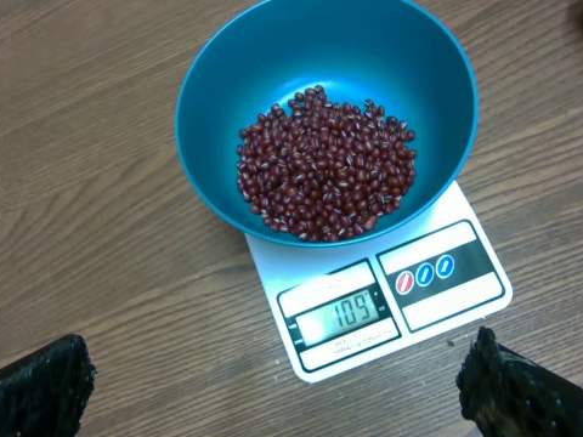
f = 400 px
Input: What distance is the blue bowl near (209, 109) from the camera at?
a) 5 inches
b) 10 inches
c) 3 inches
d) 7 inches
Output: b
Input: Does the camera see the beans near (327, 158) from a shorter distance than point (159, 244)?
a) Yes
b) No
Output: a
Input: Determine the distance from the scale near (442, 273) to the beans near (327, 158).
a) 4 inches
b) 7 inches
Output: a
Input: 20 inches — is the scale near (442, 273) closer than that to the camera?
a) No
b) Yes
Output: b
Input: How far is point (435, 250) from me, looking through this camera?
a) 11 inches
b) 17 inches
Output: a
Input: Check the photo: how much farther is point (101, 242) than point (420, 56)?
a) 5 inches
b) 2 inches
c) 3 inches
Output: c
Input: Depth difference? point (445, 78) vs. point (554, 418).
a) 7 inches
b) 14 inches
c) 64 inches
d) 30 inches
Output: a
